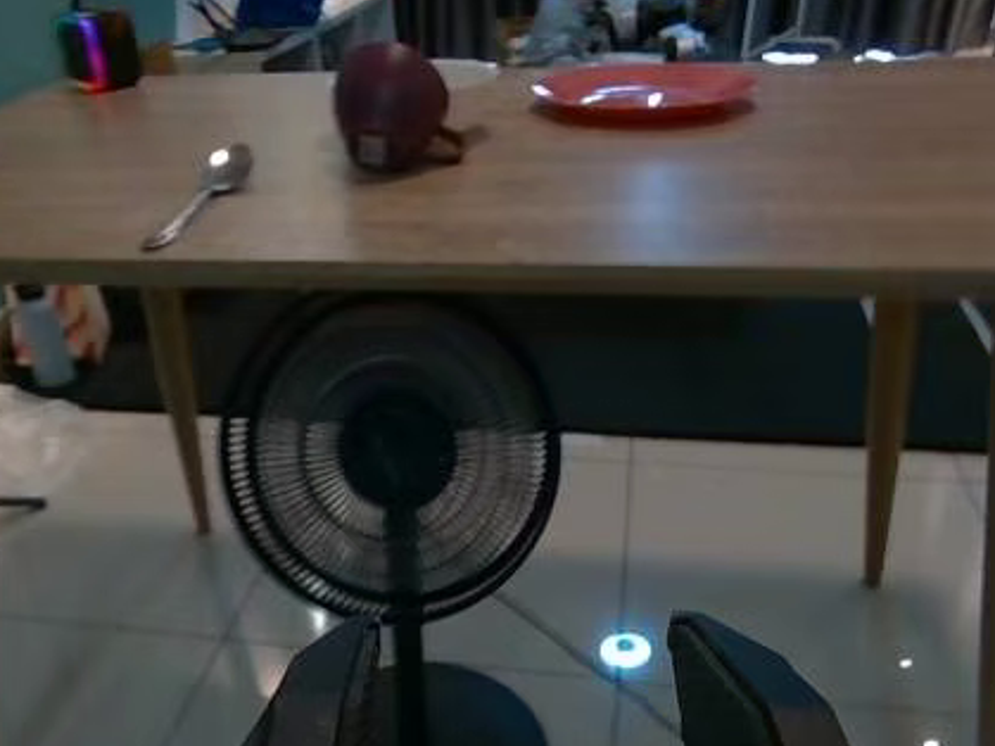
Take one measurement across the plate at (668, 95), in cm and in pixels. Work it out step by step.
Physical size ~ 18.7 cm
Opposite edges: (535, 95), (749, 95)
Size in pixels = 749 - 535 = 214 px
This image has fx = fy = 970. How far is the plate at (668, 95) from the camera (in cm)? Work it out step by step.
Distance from the camera = focal length * physical size / size in pixels = 970 * 18.7 / 214 = 84.8 cm
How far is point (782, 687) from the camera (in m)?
0.087
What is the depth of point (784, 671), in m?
0.091
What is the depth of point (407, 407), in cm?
86.8
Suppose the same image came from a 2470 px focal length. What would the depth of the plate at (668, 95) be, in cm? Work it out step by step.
Distance from the camera = focal length * physical size / size in pixels = 2470 * 18.7 / 214 = 215.8 cm
